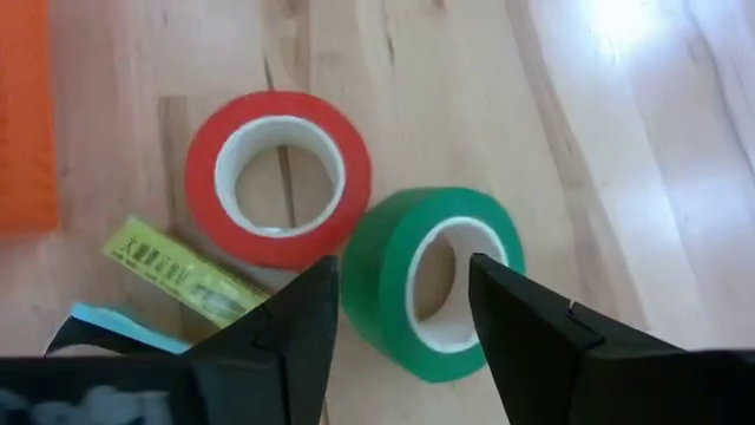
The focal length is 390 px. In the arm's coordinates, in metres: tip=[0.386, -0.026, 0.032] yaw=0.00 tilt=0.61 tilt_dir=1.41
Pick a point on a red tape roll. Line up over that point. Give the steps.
Red tape roll: pixel (280, 177)
Spot straight below the gripper: (406, 278)
Gap right in the image ≈ -0.044 m
Gap up in the image ≈ 0.041 m
Image right, in the arm's axes = (cos(yaw), sin(yaw)) = (cos(0.00), sin(0.00)) = (1.000, 0.000)
Image up, in the arm's axes = (-sin(yaw), cos(yaw)) = (0.000, 1.000)
Move = gap right * image right + gap up * image up = -0.044 * (1.000, 0.000) + 0.041 * (0.000, 1.000) = (-0.044, 0.041) m
New position = tip + move = (0.386, -0.026) + (-0.044, 0.041) = (0.342, 0.015) m
Distance to move = sqrt((-0.044)^2 + 0.041^2) = 0.060 m
Already lined up (within 0.02 m)? 0.060 >= 0.02, so no
